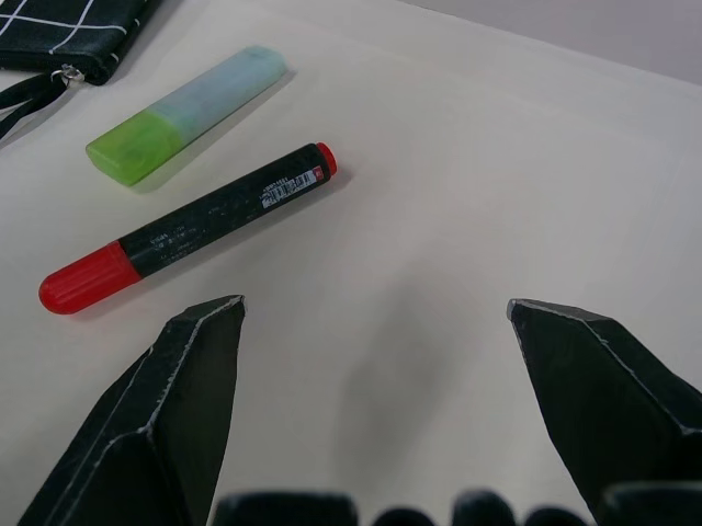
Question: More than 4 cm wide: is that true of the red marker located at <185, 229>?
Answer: Nope

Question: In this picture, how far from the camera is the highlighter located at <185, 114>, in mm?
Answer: About 223 mm

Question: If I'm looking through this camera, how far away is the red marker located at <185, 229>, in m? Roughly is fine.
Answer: About 0.18 m

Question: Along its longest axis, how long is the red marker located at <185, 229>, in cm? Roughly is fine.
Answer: About 13 cm

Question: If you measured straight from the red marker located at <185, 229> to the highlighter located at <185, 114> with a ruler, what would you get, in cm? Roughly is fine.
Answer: About 8 cm

